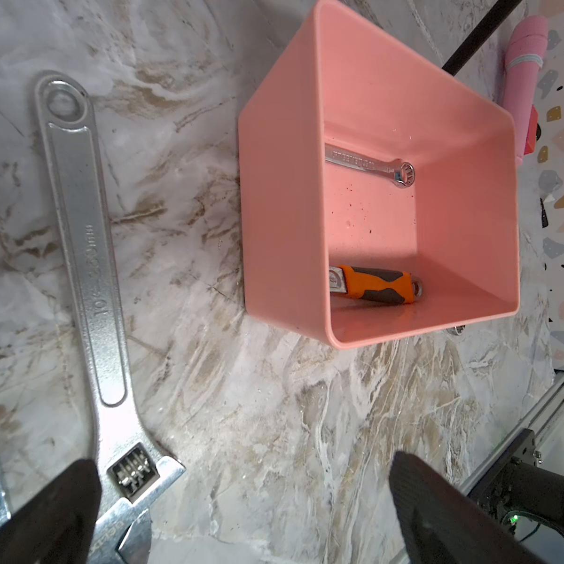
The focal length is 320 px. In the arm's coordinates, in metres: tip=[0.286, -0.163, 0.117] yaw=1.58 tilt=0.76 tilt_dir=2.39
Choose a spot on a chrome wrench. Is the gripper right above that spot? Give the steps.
Chrome wrench: at (136, 471)
Where the gripper would land: (146, 395)
Offset right in the image ≈ -0.008 m
Offset up in the image ≈ -0.034 m
Image right, in the arm's axes = (cos(yaw), sin(yaw)) = (cos(1.58), sin(1.58)) = (-0.009, 1.000)
Image up, in the arm's axes = (-sin(yaw), cos(yaw)) = (-1.000, -0.009)
Move = offset right × image right + offset up × image up = -0.008 × (-0.009, 1.000) + (-0.034) × (-1.000, -0.009) = (0.034, -0.008) m
New position = tip + move = (0.286, -0.163) + (0.034, -0.008) = (0.320, -0.171) m
Distance to move = √(0.034² + (-0.008)²) = 0.035 m
Lined up (within 0.02 m)? 0.035 ≥ 0.02, so no
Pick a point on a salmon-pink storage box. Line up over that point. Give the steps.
Salmon-pink storage box: at (349, 90)
Where the gripper would land: (146, 395)
Offset right in the image ≈ 0.117 m
Offset up in the image ≈ 0.182 m
Image right, in the arm's axes = (cos(yaw), sin(yaw)) = (cos(1.58), sin(1.58)) = (-0.009, 1.000)
Image up, in the arm's axes = (-sin(yaw), cos(yaw)) = (-1.000, -0.009)
Move = offset right × image right + offset up × image up = 0.117 × (-0.009, 1.000) + 0.182 × (-1.000, -0.009) = (-0.183, 0.115) m
New position = tip + move = (0.286, -0.163) + (-0.183, 0.115) = (0.103, -0.048) m
Distance to move = √((-0.183)² + 0.115²) = 0.216 m
Lined up already (within 0.02 m)? 0.216 ≥ 0.02, so no
